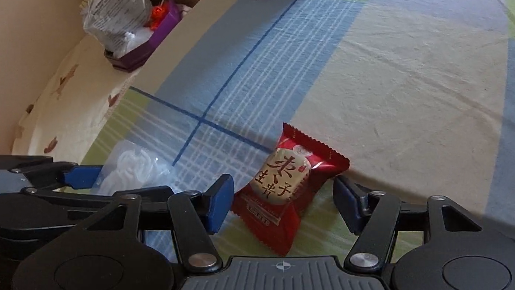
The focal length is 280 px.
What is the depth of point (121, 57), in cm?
78.4
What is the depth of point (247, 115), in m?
0.215
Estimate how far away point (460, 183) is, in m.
0.141
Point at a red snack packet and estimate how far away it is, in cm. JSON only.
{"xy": [272, 203], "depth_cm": 13.2}
